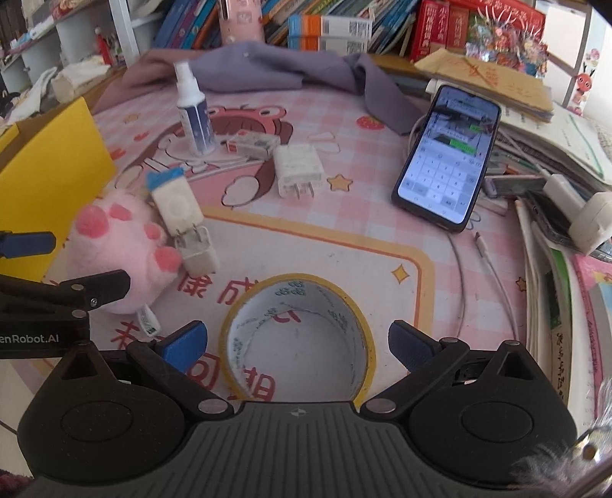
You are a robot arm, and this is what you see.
Operator: Which one's nearer, the spot at x=456, y=474 or the black smartphone seen at x=446, y=157? Answer in a sentence.
Robot: It's the spot at x=456, y=474.
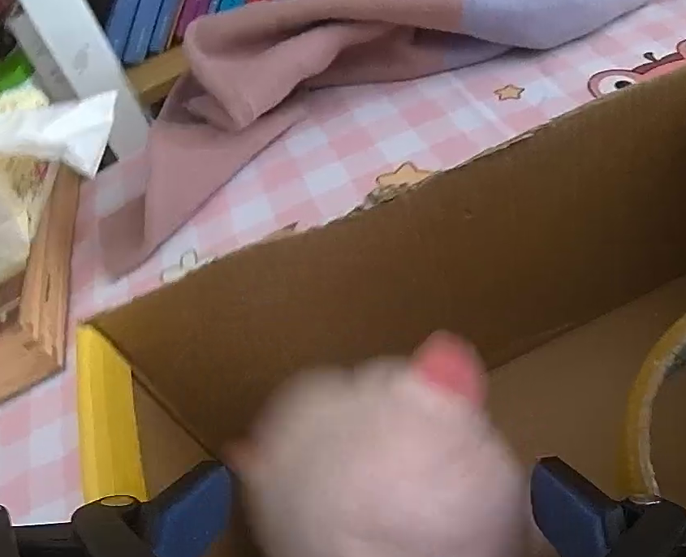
Operator: Which one's nearer, the pink-and-purple cloth seen at x=381, y=32 or the yellow cardboard box seen at x=105, y=413? Answer in a sentence.
Robot: It's the yellow cardboard box.
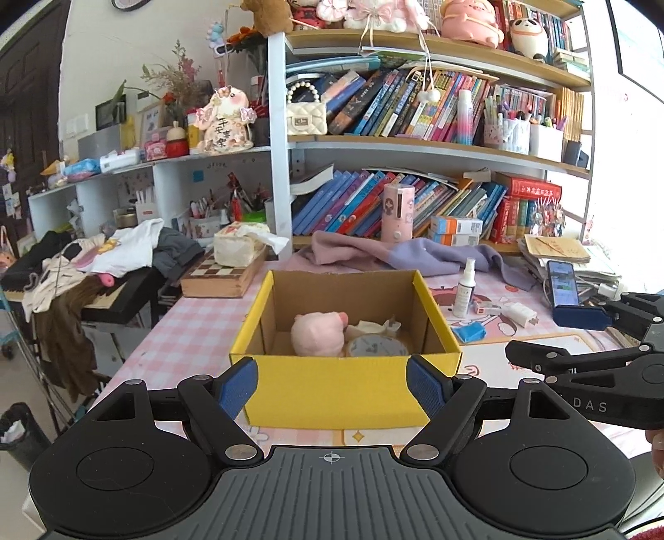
Operator: Which one's nearer, the spot at x=161, y=190 or the yellow box seen at x=345, y=391? Answer in a sentence.
Robot: It's the yellow box seen at x=345, y=391.
